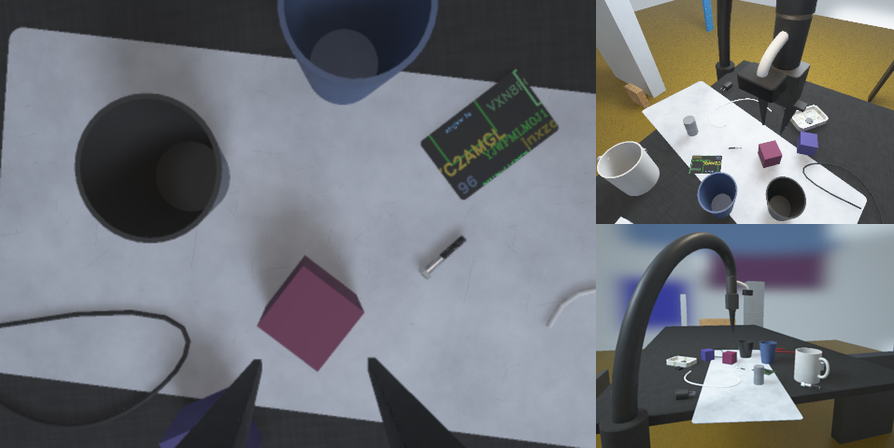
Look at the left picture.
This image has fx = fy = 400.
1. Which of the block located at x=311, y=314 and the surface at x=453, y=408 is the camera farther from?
the surface at x=453, y=408
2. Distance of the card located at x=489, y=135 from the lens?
29.0 centimeters
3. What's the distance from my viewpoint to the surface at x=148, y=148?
27.7 centimeters
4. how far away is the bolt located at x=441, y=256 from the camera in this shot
29.0 centimeters
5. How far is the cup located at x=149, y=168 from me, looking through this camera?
28.9 centimeters
